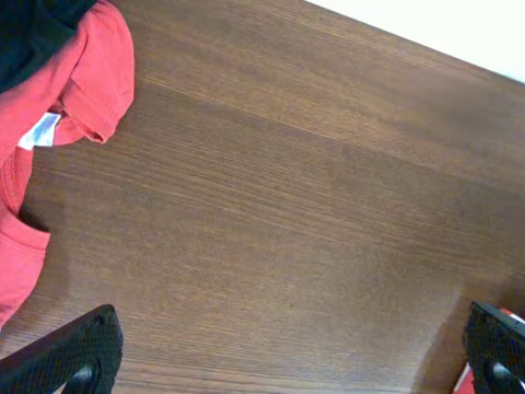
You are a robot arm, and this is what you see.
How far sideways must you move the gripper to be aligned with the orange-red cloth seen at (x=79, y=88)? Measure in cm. 18.0 centimetres to the left, approximately.
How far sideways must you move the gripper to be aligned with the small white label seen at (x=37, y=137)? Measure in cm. 22.2 centimetres to the left, approximately.
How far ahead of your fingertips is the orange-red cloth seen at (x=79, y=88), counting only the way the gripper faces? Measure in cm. Looks like 23.3 centimetres.
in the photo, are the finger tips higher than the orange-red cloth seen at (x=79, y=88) No.
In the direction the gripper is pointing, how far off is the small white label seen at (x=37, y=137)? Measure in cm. The small white label seen at (x=37, y=137) is 22.3 centimetres ahead.
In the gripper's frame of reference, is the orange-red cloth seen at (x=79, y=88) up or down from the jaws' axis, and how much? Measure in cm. The up/down move of the end effector in its own frame that lines it up with the orange-red cloth seen at (x=79, y=88) is 2.5 centimetres up.
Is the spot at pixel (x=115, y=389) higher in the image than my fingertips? No.
